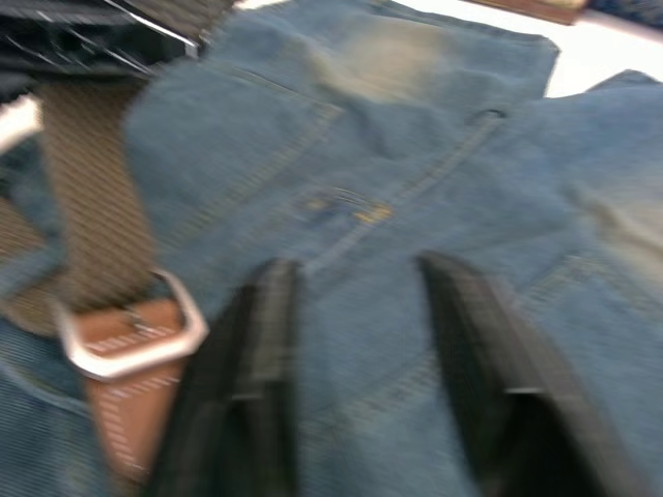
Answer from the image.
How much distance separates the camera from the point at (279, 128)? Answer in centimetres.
27.6
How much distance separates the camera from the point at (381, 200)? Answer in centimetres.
23.0
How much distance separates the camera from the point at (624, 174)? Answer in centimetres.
25.6
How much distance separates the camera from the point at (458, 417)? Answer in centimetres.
7.4
